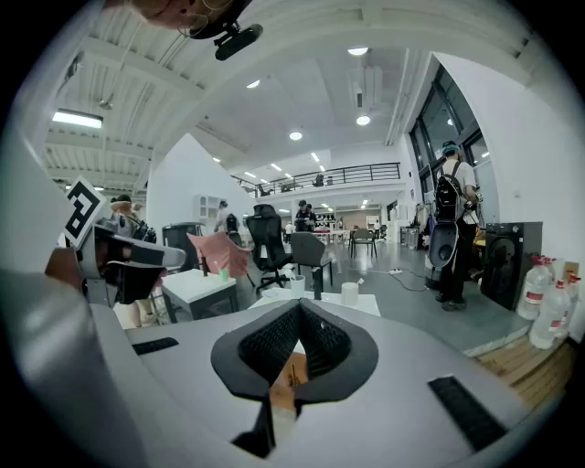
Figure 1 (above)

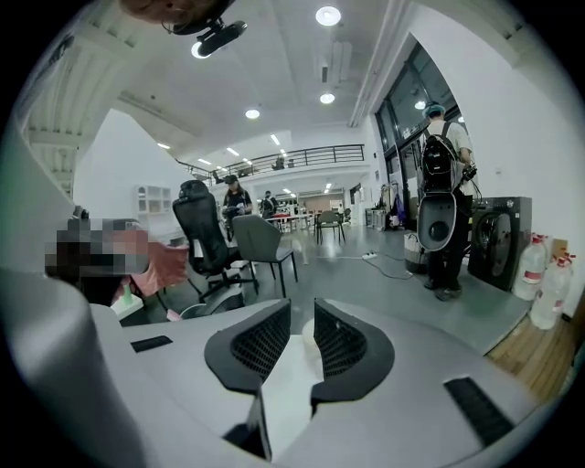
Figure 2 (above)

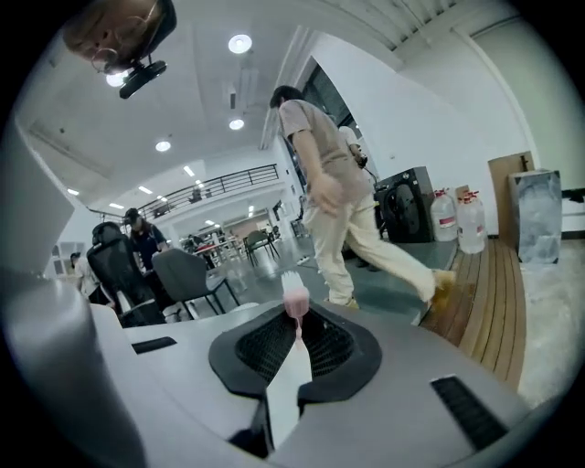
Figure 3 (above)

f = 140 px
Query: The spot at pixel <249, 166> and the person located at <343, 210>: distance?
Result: 6.37 m
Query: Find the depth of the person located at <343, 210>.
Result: 0.61 m
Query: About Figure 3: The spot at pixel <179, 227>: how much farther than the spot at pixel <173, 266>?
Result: 4.07 m
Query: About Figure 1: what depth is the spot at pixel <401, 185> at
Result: 4.90 m
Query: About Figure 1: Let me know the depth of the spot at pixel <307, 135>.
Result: 5.56 m
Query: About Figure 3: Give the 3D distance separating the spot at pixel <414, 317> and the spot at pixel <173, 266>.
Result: 1.55 m
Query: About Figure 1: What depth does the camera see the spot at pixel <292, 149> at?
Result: 6.31 m
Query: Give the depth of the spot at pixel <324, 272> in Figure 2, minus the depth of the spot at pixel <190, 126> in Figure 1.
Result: -2.31 m
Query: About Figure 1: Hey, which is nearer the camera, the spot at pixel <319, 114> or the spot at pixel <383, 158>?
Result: The spot at pixel <319, 114>
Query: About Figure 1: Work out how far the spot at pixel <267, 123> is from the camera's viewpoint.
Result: 4.90 m
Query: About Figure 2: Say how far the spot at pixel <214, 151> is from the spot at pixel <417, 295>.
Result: 8.35 m
